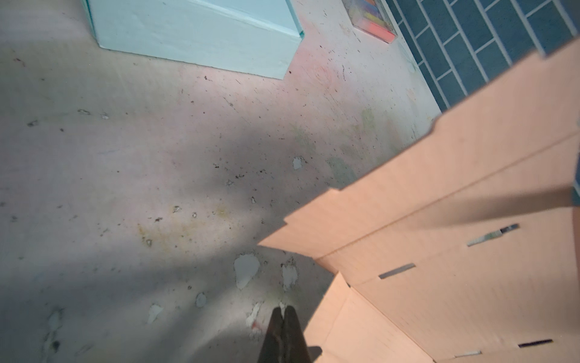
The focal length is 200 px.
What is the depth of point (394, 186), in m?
0.064
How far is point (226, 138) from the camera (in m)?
0.160
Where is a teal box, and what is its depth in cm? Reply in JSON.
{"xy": [240, 35], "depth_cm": 15.8}
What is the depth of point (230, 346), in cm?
12.1
